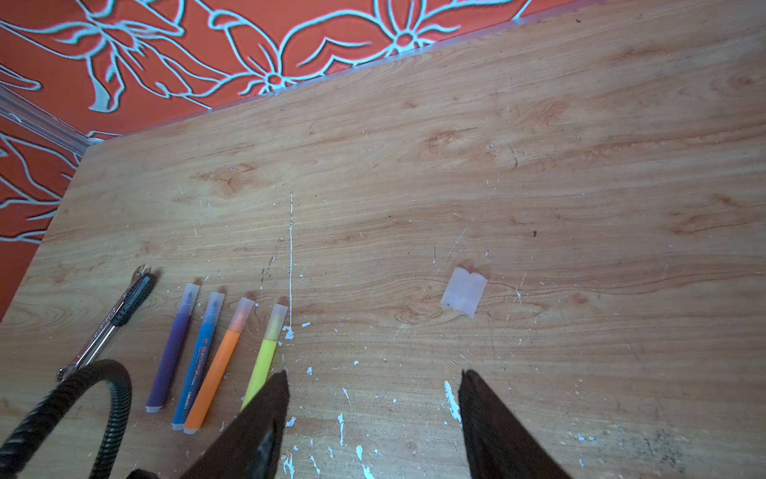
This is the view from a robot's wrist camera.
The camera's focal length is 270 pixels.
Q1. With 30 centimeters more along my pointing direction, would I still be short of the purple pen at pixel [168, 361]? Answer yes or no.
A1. No.

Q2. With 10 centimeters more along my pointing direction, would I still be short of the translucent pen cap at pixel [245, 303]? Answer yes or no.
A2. Yes.

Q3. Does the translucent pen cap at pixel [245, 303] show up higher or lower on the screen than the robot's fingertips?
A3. Higher.

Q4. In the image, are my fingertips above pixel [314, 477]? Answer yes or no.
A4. Yes.

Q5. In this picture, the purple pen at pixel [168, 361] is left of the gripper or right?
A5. Left.

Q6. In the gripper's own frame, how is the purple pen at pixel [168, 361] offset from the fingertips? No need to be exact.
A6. Left 24 centimeters, down 18 centimeters, forward 16 centimeters.

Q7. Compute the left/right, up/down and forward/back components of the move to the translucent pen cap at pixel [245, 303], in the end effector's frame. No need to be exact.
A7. Left 15 centimeters, down 12 centimeters, forward 18 centimeters.

